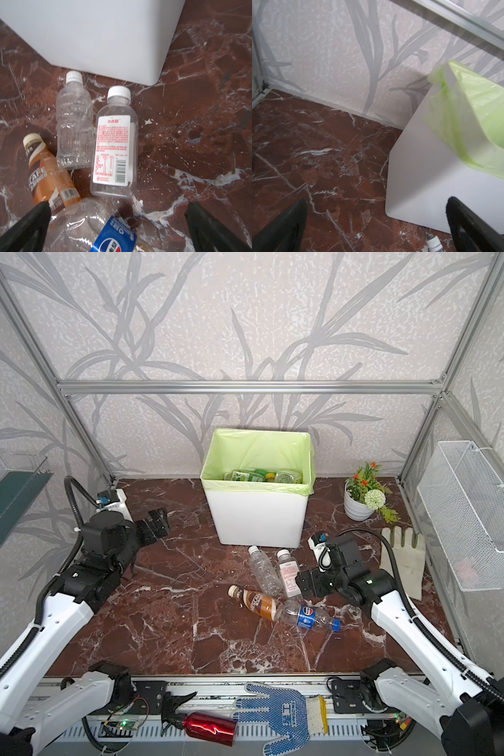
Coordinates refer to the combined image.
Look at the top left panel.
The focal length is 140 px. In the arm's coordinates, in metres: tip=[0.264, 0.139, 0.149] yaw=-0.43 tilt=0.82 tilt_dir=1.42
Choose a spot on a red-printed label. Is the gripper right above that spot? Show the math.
Red-printed label: at (114, 144)
Going straight down, the gripper lands at: (140, 189)
Error right in the image: about -0.027 m
Error up in the image: about 0.059 m
Image right, in the arm's axes = (cos(yaw), sin(yaw)) = (cos(-0.43), sin(-0.43)) = (0.909, -0.417)
Image up, in the arm's axes = (-sin(yaw), cos(yaw)) = (0.417, 0.909)
Move = error right * image right + error up * image up = -0.027 * (0.909, -0.417) + 0.059 * (0.417, 0.909) = (0.000, 0.065) m
New position = tip + move = (0.264, 0.139) + (0.000, 0.065) = (0.264, 0.204) m
Distance to move = sqrt(0.000^2 + 0.065^2) = 0.065 m
Lined up (within 0.02 m)? 0.065 >= 0.02, so no
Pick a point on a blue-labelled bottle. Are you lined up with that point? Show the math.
Blue-labelled bottle: at (90, 227)
Going straight down, the gripper lands at: (140, 189)
Error right in the image: about -0.059 m
Error up in the image: about -0.038 m
Image right, in the arm's axes = (cos(yaw), sin(yaw)) = (cos(-0.43), sin(-0.43)) = (0.909, -0.417)
Image up, in the arm's axes = (-sin(yaw), cos(yaw)) = (0.417, 0.909)
Move = error right * image right + error up * image up = -0.059 * (0.909, -0.417) + (-0.038) * (0.417, 0.909) = (-0.069, -0.010) m
New position = tip + move = (0.264, 0.139) + (-0.069, -0.010) = (0.195, 0.129) m
Distance to move = sqrt((-0.069)^2 + (-0.010)^2) = 0.070 m
Lined up (within 0.02 m)? 0.070 >= 0.02, so no
